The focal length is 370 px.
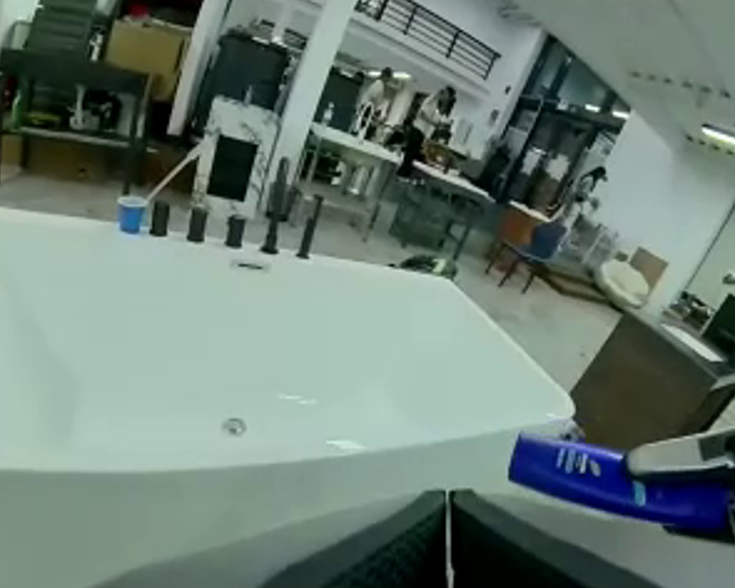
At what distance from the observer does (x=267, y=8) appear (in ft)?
21.360

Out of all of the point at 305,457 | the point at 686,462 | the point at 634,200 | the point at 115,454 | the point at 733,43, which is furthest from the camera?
the point at 634,200

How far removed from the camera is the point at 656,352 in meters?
1.142

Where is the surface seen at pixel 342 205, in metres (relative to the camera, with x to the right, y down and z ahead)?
(-0.222, -0.752, 3.206)

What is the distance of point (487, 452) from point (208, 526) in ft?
1.721

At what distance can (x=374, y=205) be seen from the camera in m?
3.219

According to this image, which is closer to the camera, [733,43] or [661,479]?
[661,479]

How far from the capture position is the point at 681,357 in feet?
3.455

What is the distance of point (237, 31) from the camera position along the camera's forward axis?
2588 millimetres

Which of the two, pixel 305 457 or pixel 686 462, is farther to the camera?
pixel 305 457

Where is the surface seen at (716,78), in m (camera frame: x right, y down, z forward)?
(3.098, -2.088, 2.284)

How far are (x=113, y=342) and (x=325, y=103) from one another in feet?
9.034

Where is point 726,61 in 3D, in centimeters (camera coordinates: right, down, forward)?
(283.6, -201.9, 195.0)

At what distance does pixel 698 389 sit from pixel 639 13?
315.3 centimetres

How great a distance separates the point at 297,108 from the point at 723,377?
309.9 centimetres

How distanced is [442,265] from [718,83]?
3262 mm

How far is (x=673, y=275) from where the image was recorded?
3982mm

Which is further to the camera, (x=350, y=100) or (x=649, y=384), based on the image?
(x=350, y=100)

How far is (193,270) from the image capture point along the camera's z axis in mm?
896

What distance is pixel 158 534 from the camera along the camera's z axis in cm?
46.8

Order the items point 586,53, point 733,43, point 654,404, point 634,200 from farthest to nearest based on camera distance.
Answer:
point 634,200 → point 586,53 → point 733,43 → point 654,404

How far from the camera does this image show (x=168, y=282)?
847 millimetres

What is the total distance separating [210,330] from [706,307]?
5.538 meters
